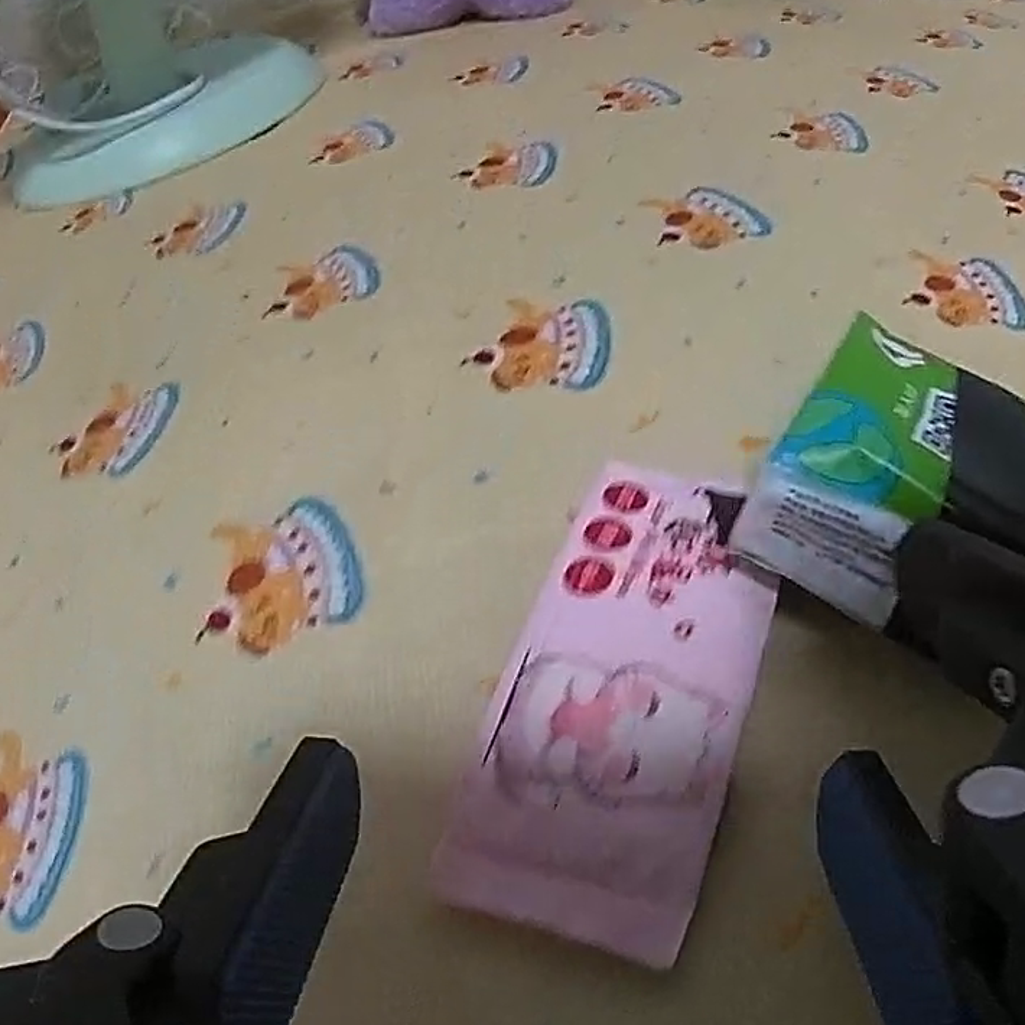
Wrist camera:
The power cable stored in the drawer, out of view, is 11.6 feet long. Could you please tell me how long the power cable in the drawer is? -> The power cable in the drawer is 11.6 feet long.
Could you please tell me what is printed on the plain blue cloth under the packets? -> The cloth is actually yellowish rather than plain blue, and it has a repeating print of orange cartoon figures with blue and white shapes.
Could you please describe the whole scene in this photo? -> A pink packet printed with a pale cartoon animal face lies on a yellowish patterned cloth, between two dark gripper jaws. At the right, another dark gripper holds a green and white packet that touches the pink one. A pale green rounded base and part of something purple and fuzzy can be seen at the back.
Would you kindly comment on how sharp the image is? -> The image is rather soft and slightly blurry, so the small print on the packets is hard to read.
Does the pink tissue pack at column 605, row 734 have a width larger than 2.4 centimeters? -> yes
